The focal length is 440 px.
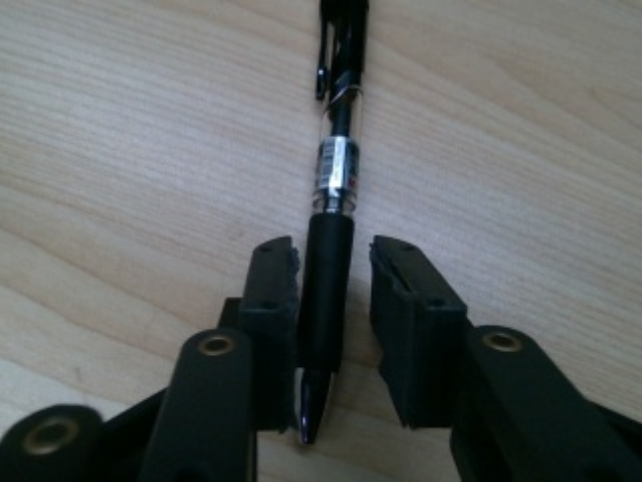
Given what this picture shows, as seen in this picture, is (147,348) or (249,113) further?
(249,113)

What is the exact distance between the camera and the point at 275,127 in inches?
5.14

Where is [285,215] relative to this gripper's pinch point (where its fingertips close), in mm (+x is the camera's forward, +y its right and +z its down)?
(9, -12, -14)

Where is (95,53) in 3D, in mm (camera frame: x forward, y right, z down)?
(133, -71, -59)

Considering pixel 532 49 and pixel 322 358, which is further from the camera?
pixel 532 49

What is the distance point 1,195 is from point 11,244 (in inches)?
0.60

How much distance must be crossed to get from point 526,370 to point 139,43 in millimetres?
140

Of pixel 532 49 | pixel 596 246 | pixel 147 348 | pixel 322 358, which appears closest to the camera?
pixel 322 358

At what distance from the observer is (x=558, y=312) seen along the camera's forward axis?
0.396 ft

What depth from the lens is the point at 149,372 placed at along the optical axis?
0.346ft

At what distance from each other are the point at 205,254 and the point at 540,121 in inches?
4.33

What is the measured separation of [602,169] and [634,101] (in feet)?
0.097

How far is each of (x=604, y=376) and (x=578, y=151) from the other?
66 mm

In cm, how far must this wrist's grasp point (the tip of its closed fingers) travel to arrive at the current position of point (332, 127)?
4.2

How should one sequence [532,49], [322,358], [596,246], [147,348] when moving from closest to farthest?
[322,358]
[147,348]
[596,246]
[532,49]

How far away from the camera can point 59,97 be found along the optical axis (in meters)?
0.127

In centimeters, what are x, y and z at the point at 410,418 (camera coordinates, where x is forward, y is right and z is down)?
(7.6, 1.5, 3.1)

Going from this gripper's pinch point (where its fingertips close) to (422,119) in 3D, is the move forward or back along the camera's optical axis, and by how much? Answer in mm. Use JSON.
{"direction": "forward", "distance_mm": 23}

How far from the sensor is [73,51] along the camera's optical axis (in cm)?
13.3

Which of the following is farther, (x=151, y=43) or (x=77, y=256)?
(x=151, y=43)

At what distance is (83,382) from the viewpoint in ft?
0.339

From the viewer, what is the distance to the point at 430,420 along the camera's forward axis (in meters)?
0.076

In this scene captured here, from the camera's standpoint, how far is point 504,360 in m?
0.065

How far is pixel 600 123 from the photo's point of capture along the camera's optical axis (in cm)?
14.1

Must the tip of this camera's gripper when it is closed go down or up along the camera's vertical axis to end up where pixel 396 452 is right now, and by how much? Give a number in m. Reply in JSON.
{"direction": "down", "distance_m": 0.044}

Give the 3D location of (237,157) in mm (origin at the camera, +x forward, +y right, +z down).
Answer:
(126, -24, -24)

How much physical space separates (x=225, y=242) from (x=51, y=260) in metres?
0.047
